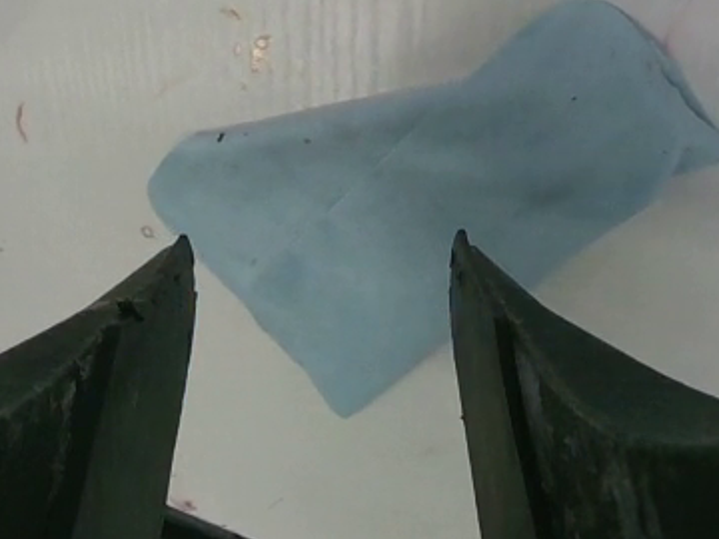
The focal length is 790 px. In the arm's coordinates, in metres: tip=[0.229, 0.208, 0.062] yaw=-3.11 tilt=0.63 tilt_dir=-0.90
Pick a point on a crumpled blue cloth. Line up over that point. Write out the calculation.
Crumpled blue cloth: pixel (428, 178)
Spot straight below the gripper: (408, 171)
Error right in the image ≈ 0.005 m
Error up in the image ≈ -0.001 m
Image right, in the arm's axes = (cos(yaw), sin(yaw)) = (cos(-3.11), sin(-3.11)) = (-1.000, -0.032)
Image up, in the arm's axes = (-sin(yaw), cos(yaw)) = (0.032, -1.000)
Move = error right · image right + error up · image up = 0.005 · (-1.000, -0.032) + (-0.001) · (0.032, -1.000) = (-0.005, 0.001) m
New position = tip + move = (0.229, 0.208) + (-0.005, 0.001) = (0.224, 0.209) m
Length of the move = √((-0.005)² + 0.001²) = 0.005 m
Already lined up (within 0.02 m)? 0.005 < 0.02, so yes
